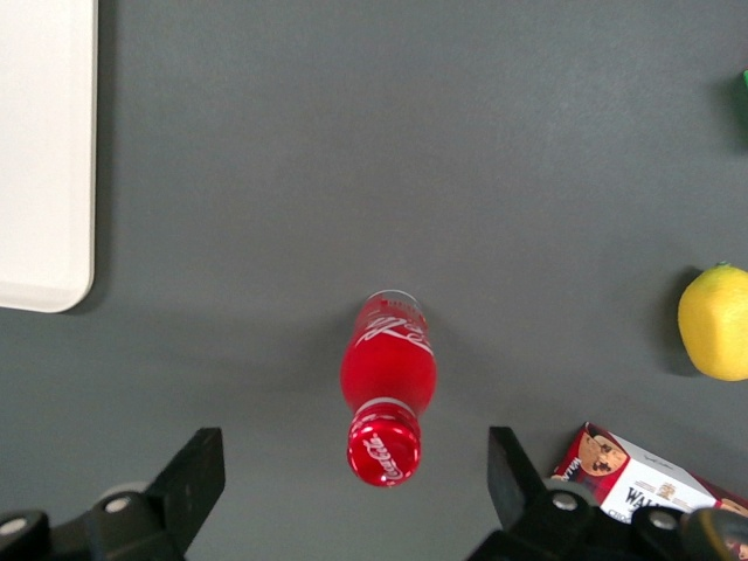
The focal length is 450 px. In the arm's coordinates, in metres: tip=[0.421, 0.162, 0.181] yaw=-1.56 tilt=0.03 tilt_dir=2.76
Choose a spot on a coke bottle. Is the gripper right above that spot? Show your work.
Coke bottle: at (388, 371)
Going straight down, the gripper lands at: (361, 368)
Gap right in the picture ≈ 0.013 m
Gap up in the picture ≈ 0.000 m
Picture right, in the arm's axes = (cos(yaw), sin(yaw)) = (cos(-1.56), sin(-1.56)) = (0.011, -1.000)
Picture up, in the arm's axes = (-sin(yaw), cos(yaw)) = (1.000, 0.011)
Move = gap right * picture right + gap up * picture up = 0.013 * (0.011, -1.000) + 0.000 * (1.000, 0.011) = (0.000, -0.013) m
New position = tip + move = (0.421, 0.162) + (0.000, -0.013) = (0.421, 0.149) m
Length of the move = sqrt(0.000^2 + (-0.013)^2) = 0.013 m
Lined up (within 0.02 m)? 0.013 < 0.02, so yes
